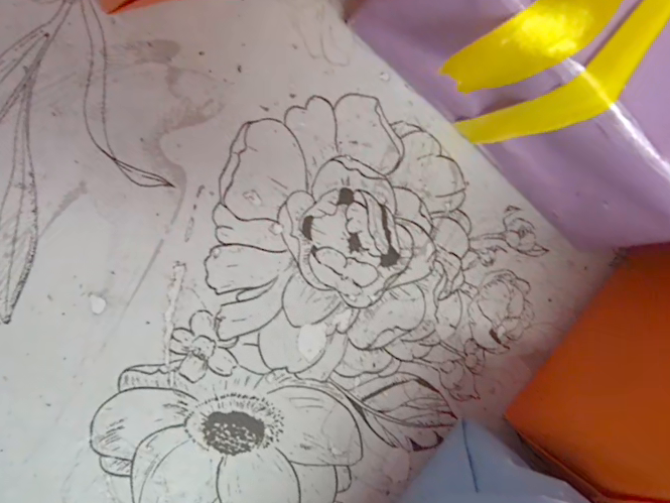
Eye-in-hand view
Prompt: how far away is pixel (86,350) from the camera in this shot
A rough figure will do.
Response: 237 millimeters

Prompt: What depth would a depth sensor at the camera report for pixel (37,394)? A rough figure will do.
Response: 232 millimeters

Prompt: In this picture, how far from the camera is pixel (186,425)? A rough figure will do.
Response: 246 millimeters

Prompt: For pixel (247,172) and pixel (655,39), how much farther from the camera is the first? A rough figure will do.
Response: 39 millimeters

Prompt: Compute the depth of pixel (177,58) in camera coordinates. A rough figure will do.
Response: 247 millimeters

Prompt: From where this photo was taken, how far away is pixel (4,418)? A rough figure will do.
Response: 229 millimeters

